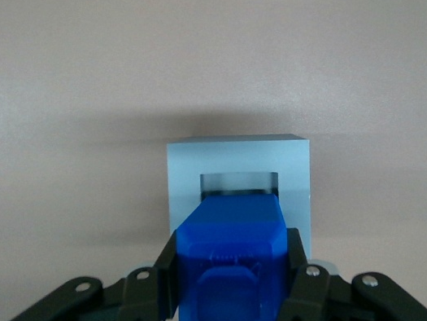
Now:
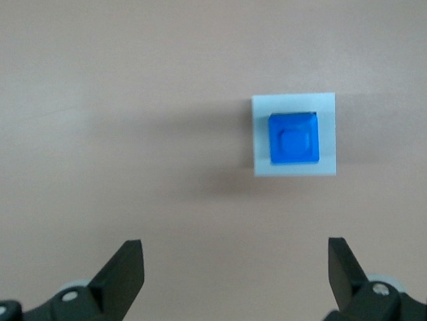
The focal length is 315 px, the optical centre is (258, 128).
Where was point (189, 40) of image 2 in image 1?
[80, 43]
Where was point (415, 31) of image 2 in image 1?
[417, 47]
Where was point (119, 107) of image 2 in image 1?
out of view
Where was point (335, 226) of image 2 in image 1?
out of view
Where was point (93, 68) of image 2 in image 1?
out of view
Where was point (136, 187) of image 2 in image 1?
out of view
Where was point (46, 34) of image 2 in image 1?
out of view
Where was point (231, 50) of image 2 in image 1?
[147, 61]
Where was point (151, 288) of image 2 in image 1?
out of view
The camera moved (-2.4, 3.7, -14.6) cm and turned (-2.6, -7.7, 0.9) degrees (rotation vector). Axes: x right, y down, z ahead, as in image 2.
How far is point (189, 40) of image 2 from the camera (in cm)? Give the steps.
Match in image 1: (80, 43)
Lens distortion: small
With the camera's turn undone = (80, 43) rotated by (2.6, 7.7, -0.9) degrees = (129, 36)
Shift in x = 129 - 189 = -60 px
Pixels from centre = 129 - 258 = -129 px
Depth = (focal length * move right - pixels from centre * move ahead) / shift = (315 * (-2.4) - (-129) * (-14.6)) / (-60) = (-756 - 1883.4) / (-60) = -2639.4 / (-60) = 44.0 cm
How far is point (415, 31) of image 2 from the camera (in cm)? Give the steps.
Match in image 1: (417, 47)
Lens distortion: small
With the camera's turn undone = (417, 47) rotated by (2.6, 7.7, -0.9) degrees = (476, 21)
Shift in x = 476 - 415 = 61 px
Pixels from centre = 476 - 258 = 218 px
Depth = (focal length * move right - pixels from centre * move ahead) / shift = (315 * (-2.4) - 218 * (-14.6)) / 61 = (-756 - (-3182.8)) / 61 = 2426.8 / 61 = 39.8 cm
